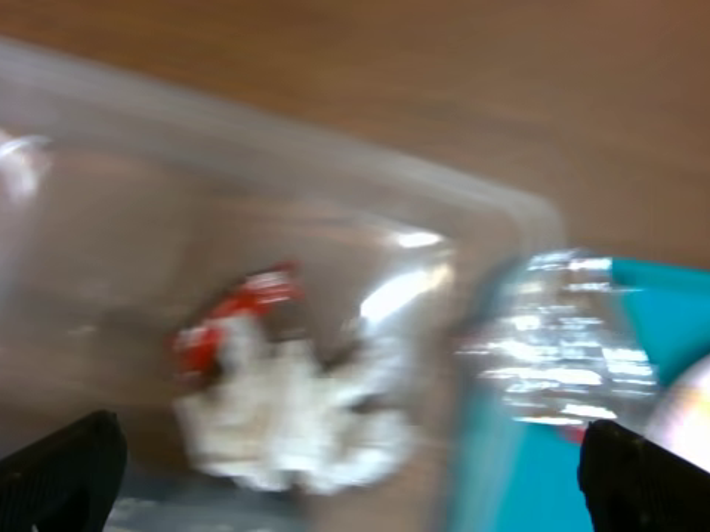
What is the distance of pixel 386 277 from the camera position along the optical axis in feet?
1.003

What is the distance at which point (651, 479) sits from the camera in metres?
0.074

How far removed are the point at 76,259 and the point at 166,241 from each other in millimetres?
53

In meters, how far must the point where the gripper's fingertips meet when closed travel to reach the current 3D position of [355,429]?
0.184

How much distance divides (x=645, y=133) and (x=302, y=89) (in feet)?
0.781

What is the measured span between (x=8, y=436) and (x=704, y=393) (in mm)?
441

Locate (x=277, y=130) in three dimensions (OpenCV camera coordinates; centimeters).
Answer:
(-4.8, -8.4, 29.9)

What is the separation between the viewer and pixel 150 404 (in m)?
0.285

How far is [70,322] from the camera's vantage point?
0.280 meters

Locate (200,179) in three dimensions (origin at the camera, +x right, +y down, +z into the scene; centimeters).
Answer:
(-9.4, -5.3, 29.1)

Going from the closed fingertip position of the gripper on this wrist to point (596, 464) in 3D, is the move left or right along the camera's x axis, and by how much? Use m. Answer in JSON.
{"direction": "right", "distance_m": 0.047}

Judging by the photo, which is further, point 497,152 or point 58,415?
point 497,152

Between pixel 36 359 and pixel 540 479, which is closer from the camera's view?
pixel 36 359

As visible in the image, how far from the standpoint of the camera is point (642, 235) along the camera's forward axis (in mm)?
331

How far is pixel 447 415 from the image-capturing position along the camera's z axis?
0.308 metres

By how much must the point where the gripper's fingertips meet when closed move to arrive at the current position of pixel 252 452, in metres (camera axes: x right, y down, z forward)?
(-0.053, 0.065, 0.157)

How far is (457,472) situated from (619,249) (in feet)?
0.608

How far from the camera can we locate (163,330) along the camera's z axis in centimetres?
28.7

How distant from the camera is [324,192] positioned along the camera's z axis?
0.301 metres

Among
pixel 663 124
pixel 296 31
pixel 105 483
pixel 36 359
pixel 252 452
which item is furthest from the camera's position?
pixel 663 124

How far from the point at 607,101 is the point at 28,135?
37.1 cm

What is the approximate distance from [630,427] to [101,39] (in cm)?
41.4

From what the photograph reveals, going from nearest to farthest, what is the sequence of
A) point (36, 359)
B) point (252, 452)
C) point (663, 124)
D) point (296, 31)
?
point (252, 452), point (36, 359), point (296, 31), point (663, 124)

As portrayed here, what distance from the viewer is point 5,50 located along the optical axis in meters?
0.280

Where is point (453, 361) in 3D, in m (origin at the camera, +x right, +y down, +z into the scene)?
(0.063, 0.062, 0.310)

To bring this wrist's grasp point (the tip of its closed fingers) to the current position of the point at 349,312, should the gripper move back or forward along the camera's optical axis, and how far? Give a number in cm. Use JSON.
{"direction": "forward", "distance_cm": 20.7}
